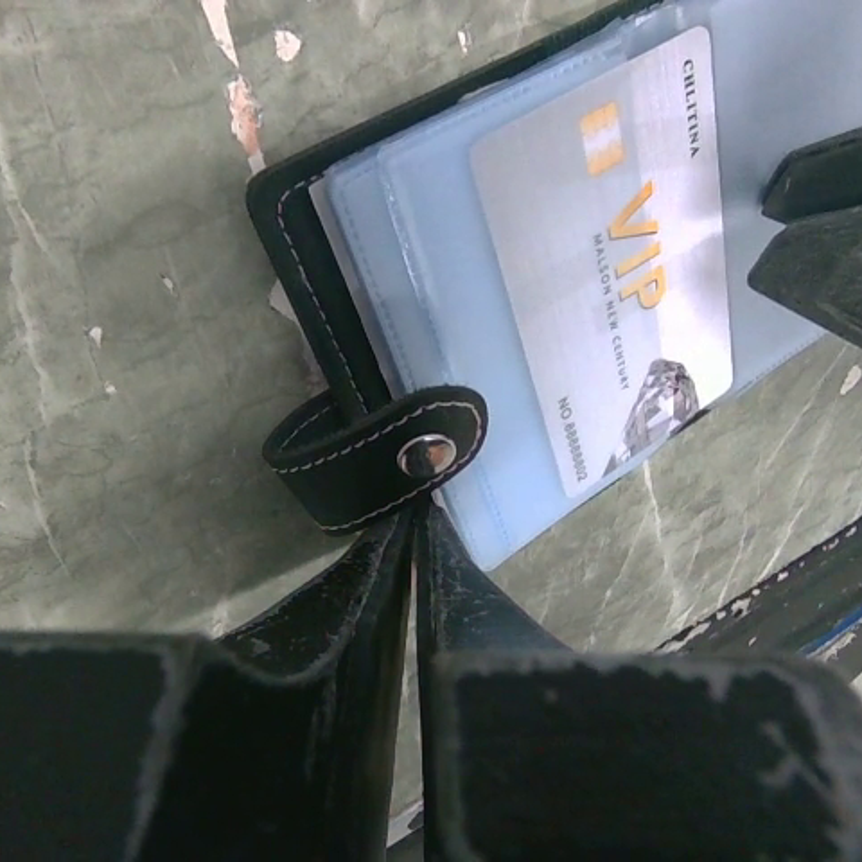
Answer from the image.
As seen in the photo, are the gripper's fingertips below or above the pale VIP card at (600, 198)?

Below.

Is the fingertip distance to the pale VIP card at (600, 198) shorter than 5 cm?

No.

